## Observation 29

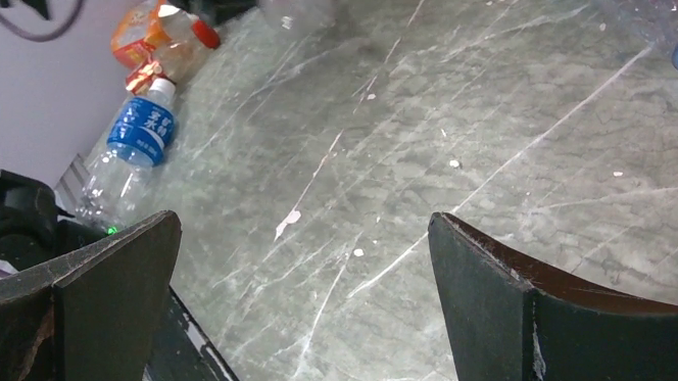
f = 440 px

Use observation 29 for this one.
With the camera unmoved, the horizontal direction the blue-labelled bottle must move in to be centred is right.
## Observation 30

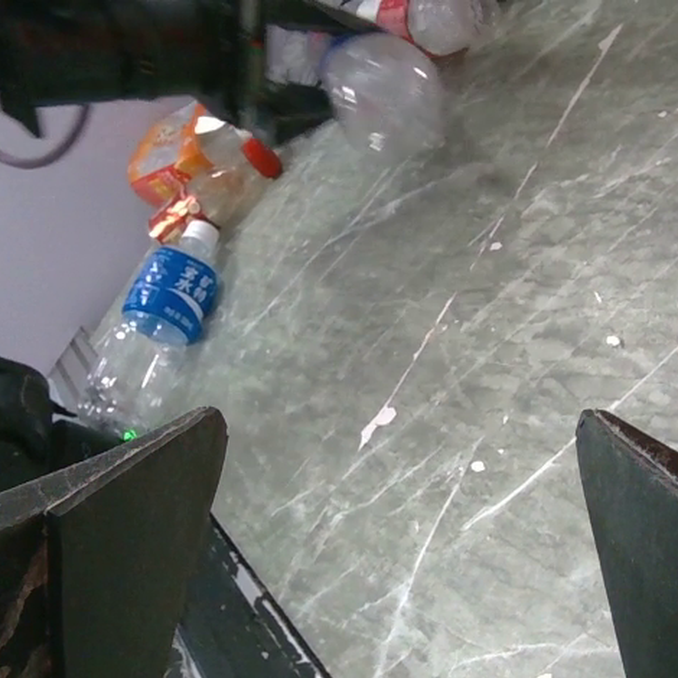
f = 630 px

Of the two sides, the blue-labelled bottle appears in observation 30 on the left.
